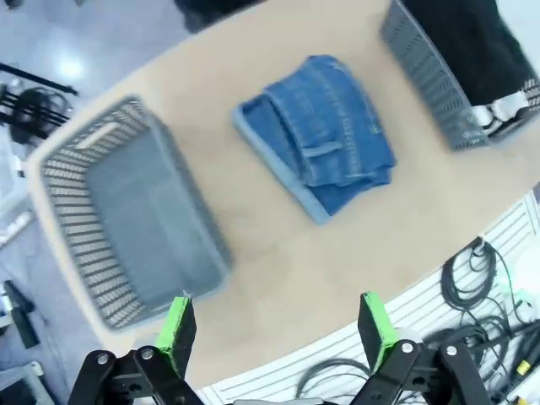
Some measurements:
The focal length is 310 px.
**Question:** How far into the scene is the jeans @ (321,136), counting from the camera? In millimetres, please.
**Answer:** 429 mm

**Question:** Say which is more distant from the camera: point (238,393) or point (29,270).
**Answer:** Point (29,270)

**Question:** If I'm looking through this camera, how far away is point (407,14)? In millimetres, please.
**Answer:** 376 mm

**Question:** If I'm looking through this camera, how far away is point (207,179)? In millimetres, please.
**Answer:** 512 mm

